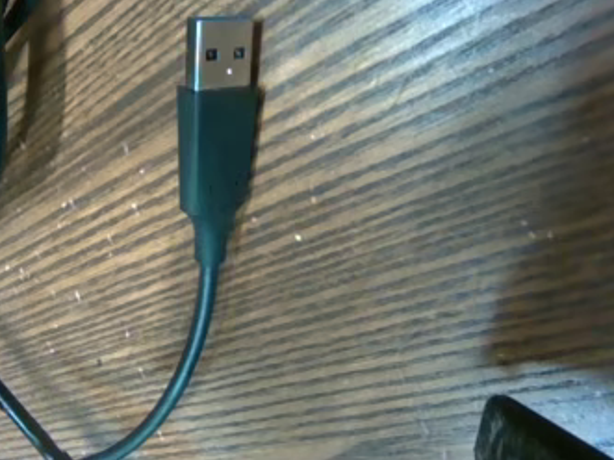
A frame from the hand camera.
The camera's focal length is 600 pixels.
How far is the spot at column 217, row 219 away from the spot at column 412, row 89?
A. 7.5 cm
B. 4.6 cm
B
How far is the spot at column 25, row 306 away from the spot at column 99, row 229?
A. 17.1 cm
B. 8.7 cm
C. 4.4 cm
C
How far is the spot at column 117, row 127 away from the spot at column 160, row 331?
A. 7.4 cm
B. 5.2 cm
B
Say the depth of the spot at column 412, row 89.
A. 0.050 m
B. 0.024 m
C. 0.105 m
C
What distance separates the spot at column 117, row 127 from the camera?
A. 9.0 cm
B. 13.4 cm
B
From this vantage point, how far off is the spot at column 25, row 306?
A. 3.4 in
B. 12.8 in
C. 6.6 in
C
